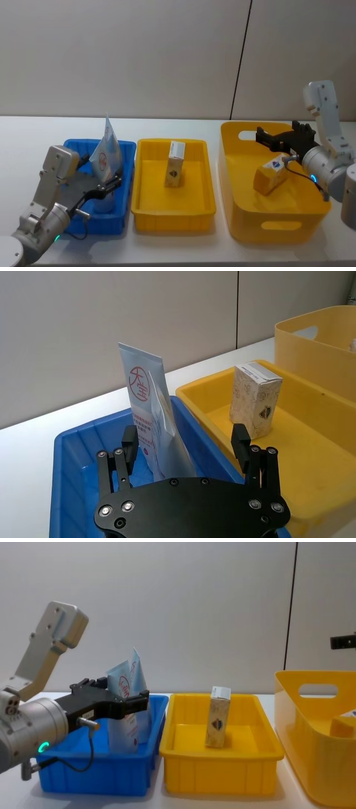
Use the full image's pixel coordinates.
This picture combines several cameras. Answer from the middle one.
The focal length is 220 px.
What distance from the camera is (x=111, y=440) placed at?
324 mm

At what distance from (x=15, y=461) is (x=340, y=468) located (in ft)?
1.579

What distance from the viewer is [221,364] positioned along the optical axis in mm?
562

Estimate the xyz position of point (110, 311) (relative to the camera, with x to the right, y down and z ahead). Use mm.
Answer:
(-133, -186, 432)

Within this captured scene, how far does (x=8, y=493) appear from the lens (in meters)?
0.310

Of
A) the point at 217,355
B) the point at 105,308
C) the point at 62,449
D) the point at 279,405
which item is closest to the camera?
the point at 62,449

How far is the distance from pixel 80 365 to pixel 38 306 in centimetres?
12.5

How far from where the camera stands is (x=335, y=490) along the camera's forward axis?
0.188 meters

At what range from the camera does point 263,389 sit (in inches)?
10.86

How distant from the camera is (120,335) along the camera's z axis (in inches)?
18.34

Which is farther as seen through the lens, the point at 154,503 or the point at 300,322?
the point at 300,322

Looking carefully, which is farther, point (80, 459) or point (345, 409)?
point (80, 459)

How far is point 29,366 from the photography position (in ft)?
1.349

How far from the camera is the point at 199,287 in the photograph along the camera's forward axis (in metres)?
0.491

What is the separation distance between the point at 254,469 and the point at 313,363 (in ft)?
0.886

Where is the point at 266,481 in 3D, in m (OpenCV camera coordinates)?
(0.057, 0.049, 0.138)

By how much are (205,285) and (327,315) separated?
0.265m

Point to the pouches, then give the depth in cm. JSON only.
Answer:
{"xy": [145, 416], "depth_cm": 24.0}
